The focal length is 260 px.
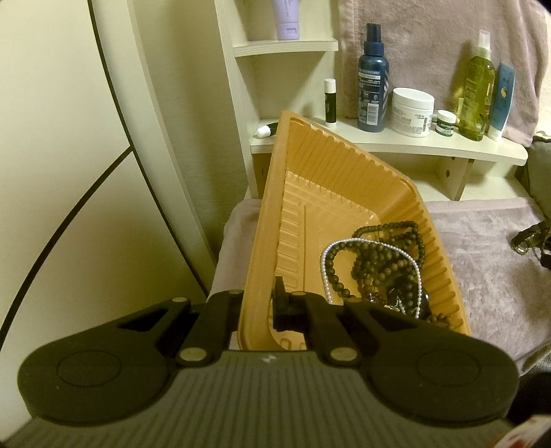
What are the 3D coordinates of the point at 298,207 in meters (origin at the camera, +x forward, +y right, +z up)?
(0.262, 0.029, 0.012)

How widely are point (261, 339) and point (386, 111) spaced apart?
0.356m

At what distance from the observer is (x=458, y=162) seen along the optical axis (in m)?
0.319

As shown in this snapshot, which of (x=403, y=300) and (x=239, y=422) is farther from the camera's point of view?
(x=403, y=300)

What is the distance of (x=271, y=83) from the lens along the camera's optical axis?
34.3cm

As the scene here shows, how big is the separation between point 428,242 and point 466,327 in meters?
0.112

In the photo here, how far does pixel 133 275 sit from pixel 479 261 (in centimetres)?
51.8

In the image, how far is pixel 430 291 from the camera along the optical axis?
21.7 cm

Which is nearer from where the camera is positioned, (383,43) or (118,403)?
(118,403)

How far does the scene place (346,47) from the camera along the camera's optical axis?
282 millimetres

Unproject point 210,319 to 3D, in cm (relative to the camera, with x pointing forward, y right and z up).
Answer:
(7.9, -2.0, -3.3)

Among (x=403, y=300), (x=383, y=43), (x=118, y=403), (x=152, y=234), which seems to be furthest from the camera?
(x=152, y=234)

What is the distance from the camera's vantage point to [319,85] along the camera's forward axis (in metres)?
0.338

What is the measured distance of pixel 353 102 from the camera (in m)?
0.332

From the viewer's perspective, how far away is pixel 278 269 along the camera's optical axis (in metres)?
0.196

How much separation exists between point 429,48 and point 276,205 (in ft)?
1.126

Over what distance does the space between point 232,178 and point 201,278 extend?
0.944 ft

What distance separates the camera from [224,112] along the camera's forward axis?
37.5 cm

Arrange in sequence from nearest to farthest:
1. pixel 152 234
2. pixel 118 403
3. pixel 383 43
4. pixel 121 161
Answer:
pixel 118 403
pixel 383 43
pixel 121 161
pixel 152 234

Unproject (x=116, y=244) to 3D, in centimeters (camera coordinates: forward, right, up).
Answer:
(33.8, -23.2, -3.8)

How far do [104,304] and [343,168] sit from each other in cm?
37.7

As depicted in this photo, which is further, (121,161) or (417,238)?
(121,161)

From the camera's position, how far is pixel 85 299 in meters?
0.263
